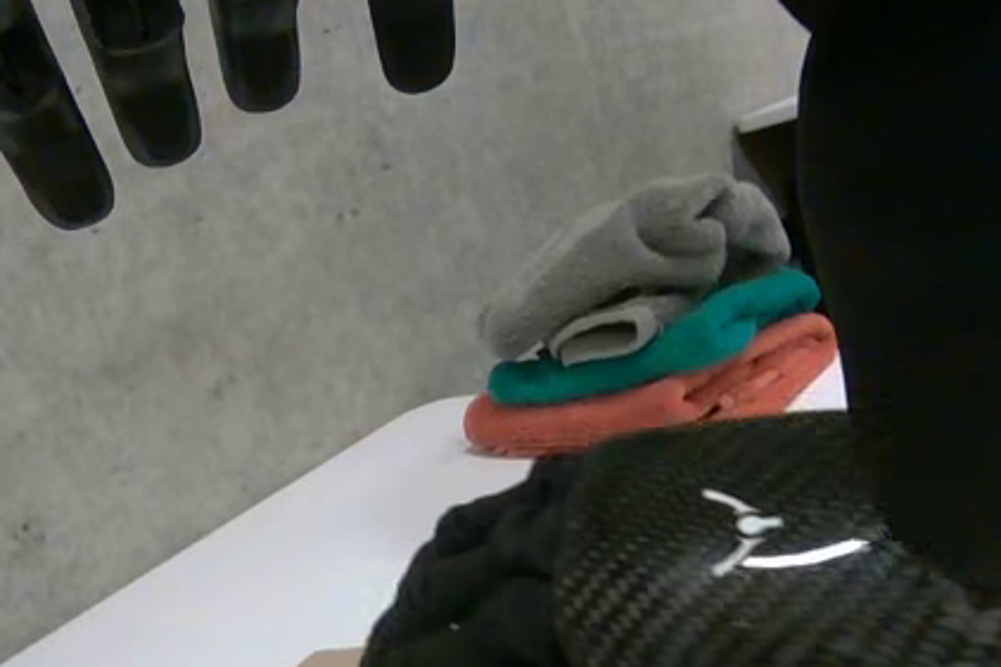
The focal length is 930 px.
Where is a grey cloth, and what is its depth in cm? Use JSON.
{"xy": [681, 236], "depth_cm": 57.3}
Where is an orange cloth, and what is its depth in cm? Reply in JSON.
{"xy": [760, 380], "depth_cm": 61.8}
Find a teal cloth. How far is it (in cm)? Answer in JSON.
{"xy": [717, 331], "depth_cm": 58.1}
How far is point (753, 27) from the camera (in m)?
1.748
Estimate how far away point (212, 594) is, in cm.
64.1
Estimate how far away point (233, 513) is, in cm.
81.2
